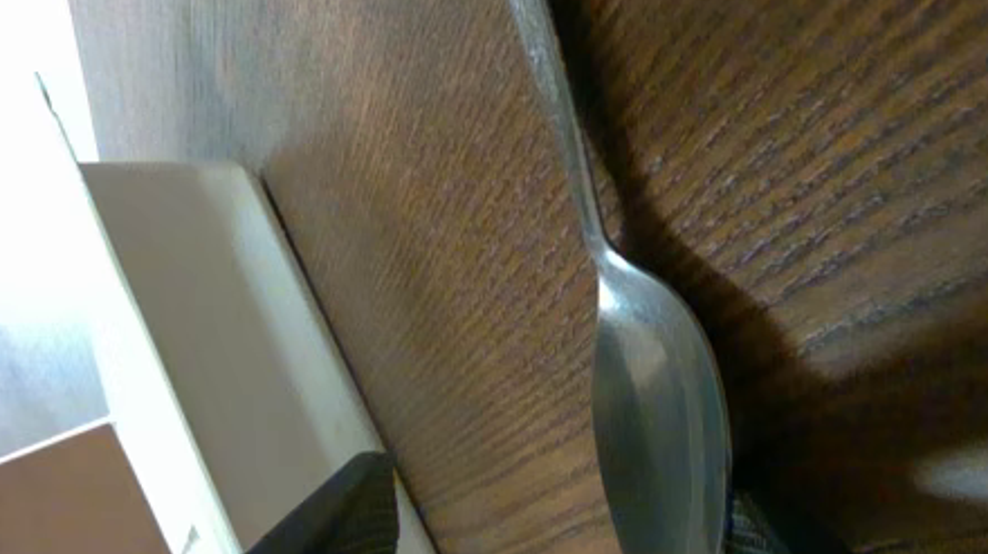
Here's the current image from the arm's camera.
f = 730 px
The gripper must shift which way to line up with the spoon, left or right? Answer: right
